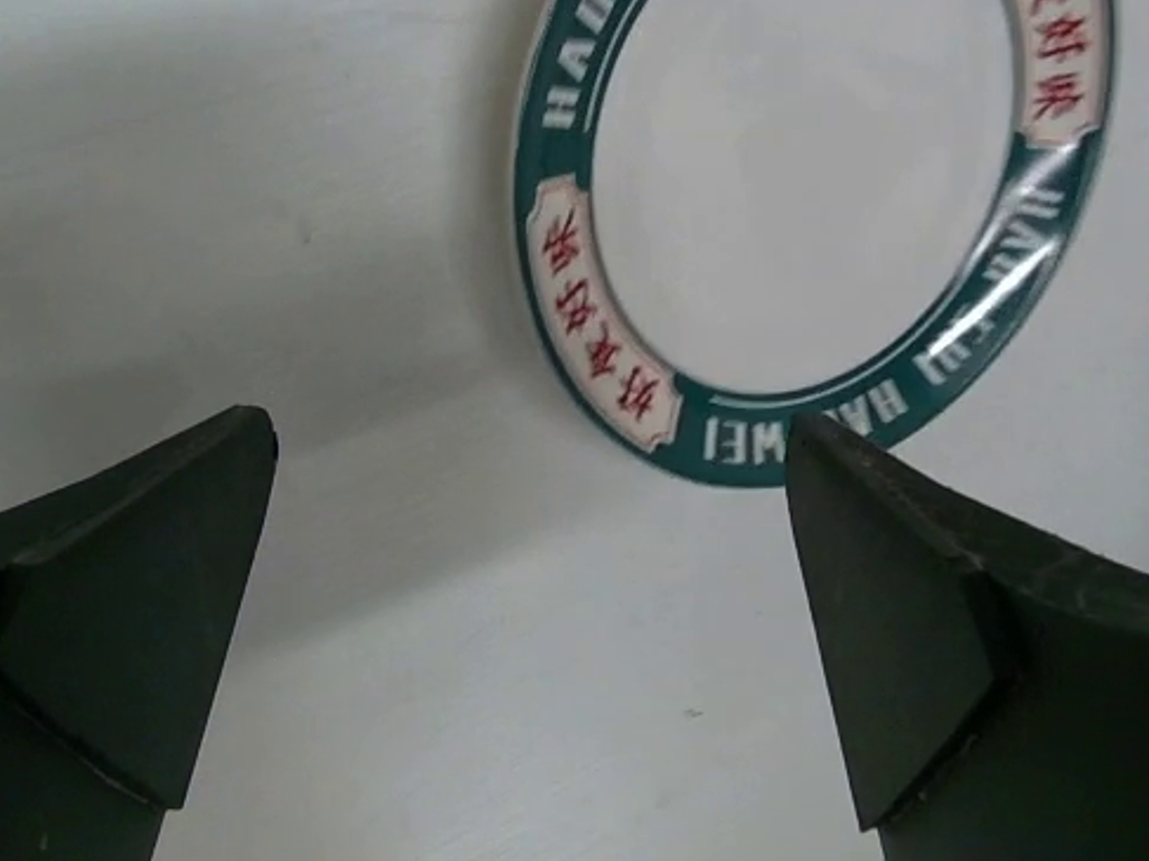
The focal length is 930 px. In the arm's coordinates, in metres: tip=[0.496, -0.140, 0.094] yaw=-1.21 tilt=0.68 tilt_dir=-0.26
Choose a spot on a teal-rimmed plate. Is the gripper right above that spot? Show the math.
Teal-rimmed plate: pixel (812, 107)
Where the gripper would land: (399, 298)
Offset right in the image ≈ 0.111 m
Offset up in the image ≈ 0.038 m
Image right, in the arm's axes = (cos(yaw), sin(yaw)) = (cos(-1.21), sin(-1.21)) = (0.353, -0.936)
Image up, in the arm's axes = (-sin(yaw), cos(yaw)) = (0.936, 0.353)
Move = offset right × image right + offset up × image up = 0.111 × (0.353, -0.936) + 0.038 × (0.936, 0.353) = (0.075, -0.090) m
New position = tip + move = (0.496, -0.140) + (0.075, -0.090) = (0.571, -0.230) m
Distance to move = √(0.075² + (-0.090)²) = 0.117 m
Lined up (within 0.02 m)? 0.117 ≥ 0.02, so no
